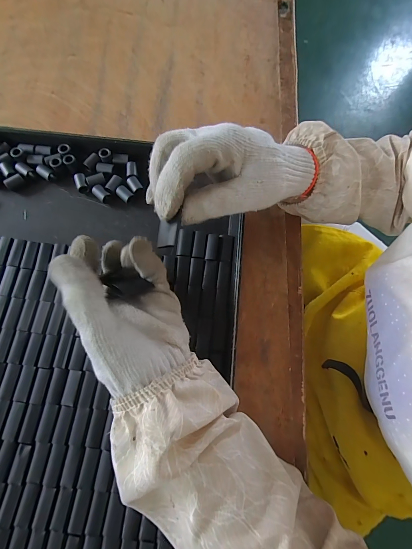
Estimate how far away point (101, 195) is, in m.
0.315
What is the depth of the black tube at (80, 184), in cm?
32.5
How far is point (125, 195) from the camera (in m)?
0.316
